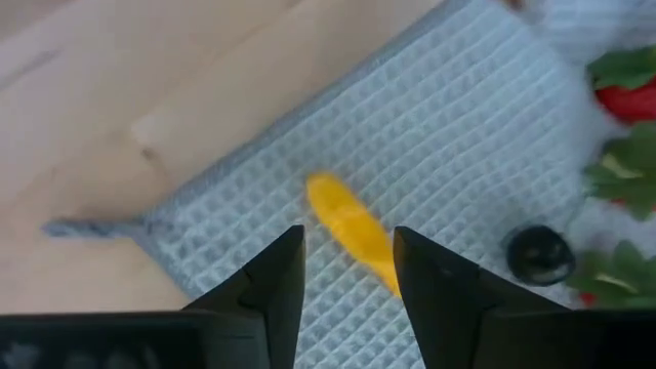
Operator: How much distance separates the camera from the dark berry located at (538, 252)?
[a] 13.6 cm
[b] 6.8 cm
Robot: a
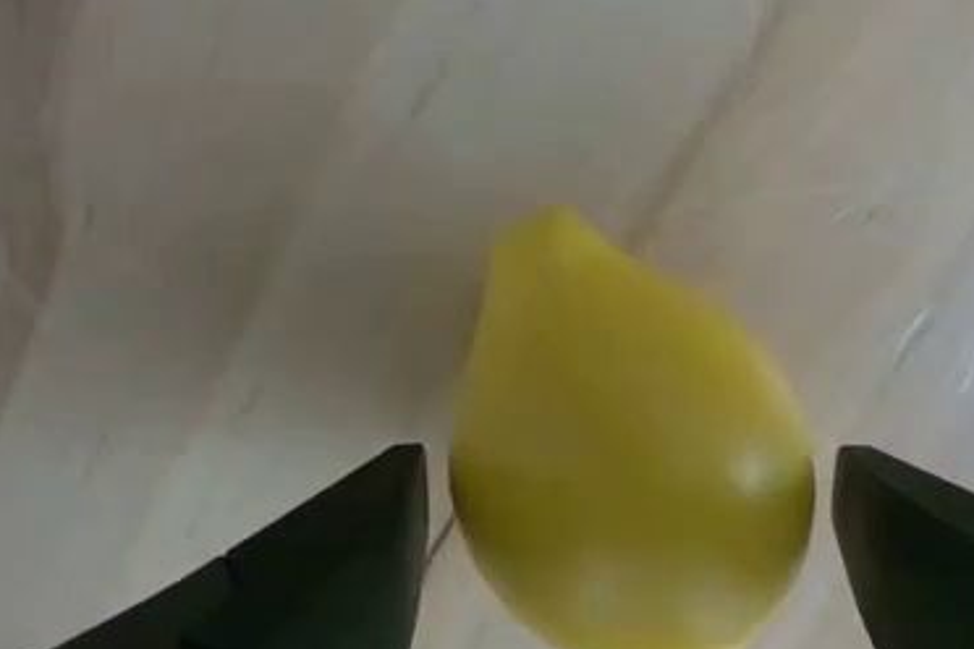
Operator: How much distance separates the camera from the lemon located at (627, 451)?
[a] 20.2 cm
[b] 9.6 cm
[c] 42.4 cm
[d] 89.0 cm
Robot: b
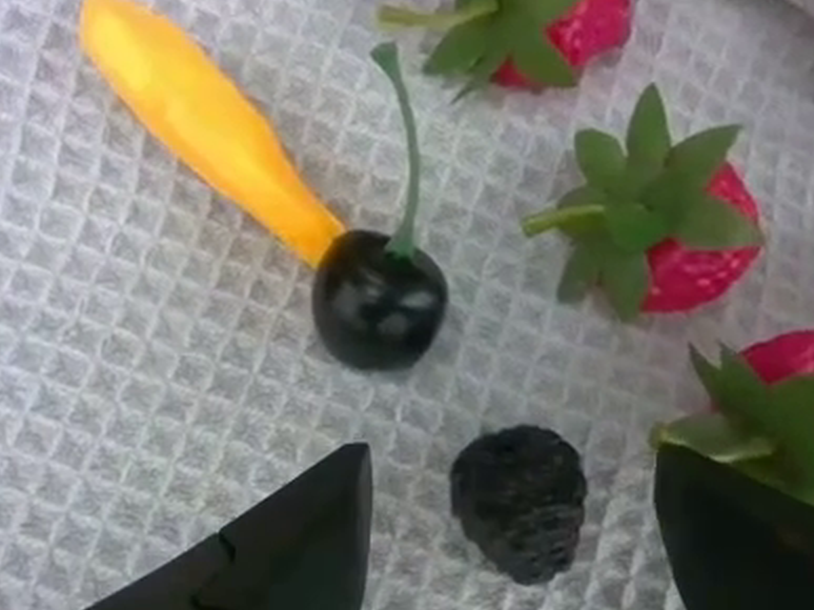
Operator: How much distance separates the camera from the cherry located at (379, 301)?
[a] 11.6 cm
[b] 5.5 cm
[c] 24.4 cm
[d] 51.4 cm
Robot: a
